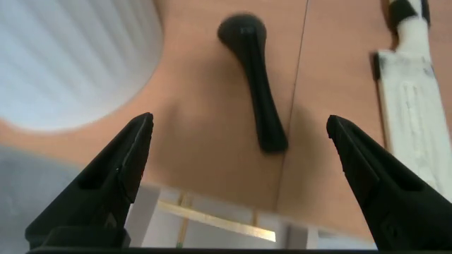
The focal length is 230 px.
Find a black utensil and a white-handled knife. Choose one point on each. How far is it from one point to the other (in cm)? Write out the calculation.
Black utensil: pixel (254, 84), depth: about 18.4 cm
White-handled knife: pixel (412, 113), depth: about 16.7 cm
Difference across the image: about 11.6 cm
Depth difference = 18.4 - 16.7 = 1.7 cm
Distance = sqrt(difference across the image^2 + depth difference^2) = sqrt(11.6^2 + 1.7^2) = 11.7 cm
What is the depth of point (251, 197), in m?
0.154
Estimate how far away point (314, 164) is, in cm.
16.3
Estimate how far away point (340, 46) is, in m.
0.218
